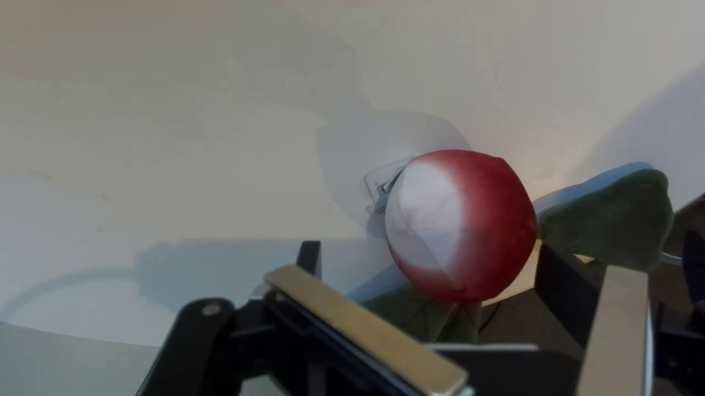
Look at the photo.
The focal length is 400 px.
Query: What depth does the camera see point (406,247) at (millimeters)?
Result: About 200 millimeters.
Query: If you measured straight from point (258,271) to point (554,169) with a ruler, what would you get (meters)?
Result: Approximately 0.195 meters.
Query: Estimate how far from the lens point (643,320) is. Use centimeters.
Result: Its depth is about 9.7 centimeters.
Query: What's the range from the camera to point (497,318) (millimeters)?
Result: About 282 millimeters.
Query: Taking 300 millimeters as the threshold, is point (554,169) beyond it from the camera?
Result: no
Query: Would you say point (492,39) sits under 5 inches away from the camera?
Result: no
